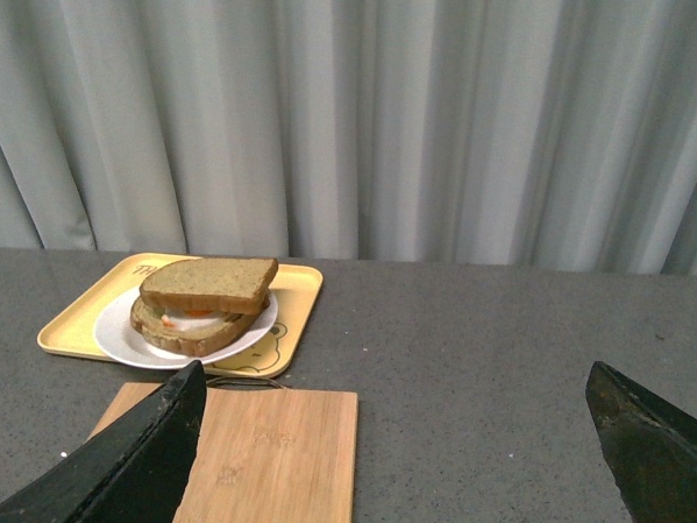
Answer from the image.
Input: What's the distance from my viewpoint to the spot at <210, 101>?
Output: 611 millimetres
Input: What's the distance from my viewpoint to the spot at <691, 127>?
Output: 604 millimetres
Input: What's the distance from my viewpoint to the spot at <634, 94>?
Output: 588 millimetres
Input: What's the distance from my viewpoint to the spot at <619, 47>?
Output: 577 millimetres
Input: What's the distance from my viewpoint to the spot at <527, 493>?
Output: 376 millimetres
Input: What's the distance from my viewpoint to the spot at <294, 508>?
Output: 349 millimetres
